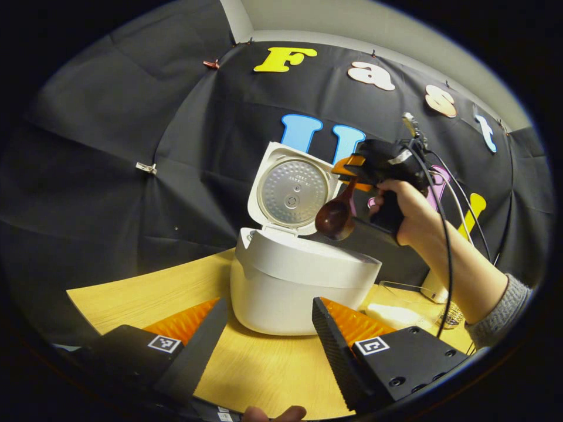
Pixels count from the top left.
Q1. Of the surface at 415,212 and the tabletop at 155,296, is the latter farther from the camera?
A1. yes

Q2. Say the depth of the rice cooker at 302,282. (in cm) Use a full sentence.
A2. The rice cooker at 302,282 sits 23.1 cm from the camera.

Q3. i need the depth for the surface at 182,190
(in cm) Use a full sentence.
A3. The surface at 182,190 lies at roughly 74.6 cm from the camera.

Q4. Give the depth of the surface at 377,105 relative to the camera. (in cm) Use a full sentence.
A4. The distance between the lens and the surface at 377,105 is 62.2 cm.

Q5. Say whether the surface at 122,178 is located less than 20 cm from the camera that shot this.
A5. no

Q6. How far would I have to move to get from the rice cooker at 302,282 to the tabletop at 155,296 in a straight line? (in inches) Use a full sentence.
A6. A string stretched from the rice cooker at 302,282 to the tabletop at 155,296 would measure 9.8 in.

